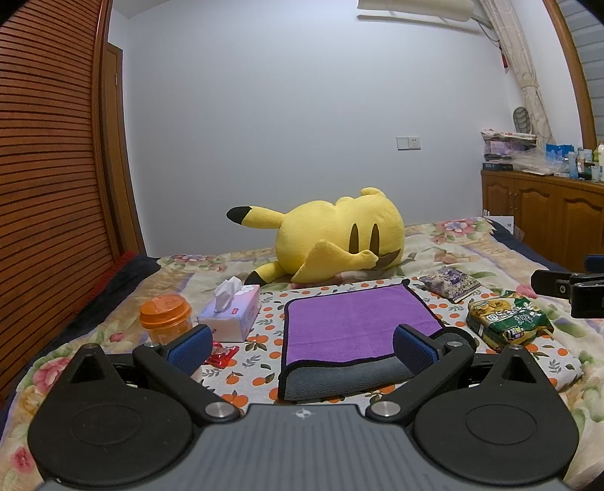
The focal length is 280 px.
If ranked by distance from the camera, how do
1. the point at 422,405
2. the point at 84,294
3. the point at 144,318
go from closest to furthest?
the point at 422,405
the point at 144,318
the point at 84,294

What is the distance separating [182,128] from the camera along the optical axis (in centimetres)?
163.9

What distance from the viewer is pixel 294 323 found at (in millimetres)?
550

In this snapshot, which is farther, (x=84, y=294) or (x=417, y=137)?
(x=417, y=137)

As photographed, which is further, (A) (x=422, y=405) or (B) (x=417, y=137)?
(B) (x=417, y=137)

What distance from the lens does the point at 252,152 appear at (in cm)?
171.2

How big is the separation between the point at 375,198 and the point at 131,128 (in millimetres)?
1866

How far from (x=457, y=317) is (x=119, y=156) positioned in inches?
82.03

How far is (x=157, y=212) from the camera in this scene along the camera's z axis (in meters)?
1.82

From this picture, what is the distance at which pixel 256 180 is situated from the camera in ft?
5.80

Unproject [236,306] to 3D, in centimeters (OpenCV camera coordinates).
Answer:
(-13.0, 8.6, 52.6)

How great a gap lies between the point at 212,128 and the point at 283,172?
57.2 cm

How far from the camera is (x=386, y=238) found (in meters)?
0.76

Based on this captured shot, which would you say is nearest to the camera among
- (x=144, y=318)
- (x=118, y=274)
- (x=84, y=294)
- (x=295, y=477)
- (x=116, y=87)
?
(x=295, y=477)

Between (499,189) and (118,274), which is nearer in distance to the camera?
(118,274)

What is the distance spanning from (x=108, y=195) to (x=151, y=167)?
3.527ft

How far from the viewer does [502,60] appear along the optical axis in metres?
1.41

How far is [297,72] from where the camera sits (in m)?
1.55

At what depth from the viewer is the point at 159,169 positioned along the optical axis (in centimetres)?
172.2

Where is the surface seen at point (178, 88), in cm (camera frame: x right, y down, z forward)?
(-88.0, -120.8, 154.1)

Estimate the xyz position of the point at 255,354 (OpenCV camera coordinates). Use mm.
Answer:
(-86, 161, 469)

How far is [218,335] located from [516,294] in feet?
1.95

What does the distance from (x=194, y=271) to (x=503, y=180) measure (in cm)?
188.5
